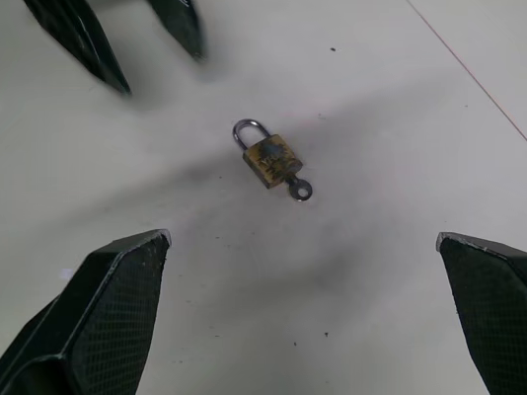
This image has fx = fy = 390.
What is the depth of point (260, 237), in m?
0.190
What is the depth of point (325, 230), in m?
0.199
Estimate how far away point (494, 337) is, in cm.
7.7
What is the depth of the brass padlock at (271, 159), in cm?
22.0
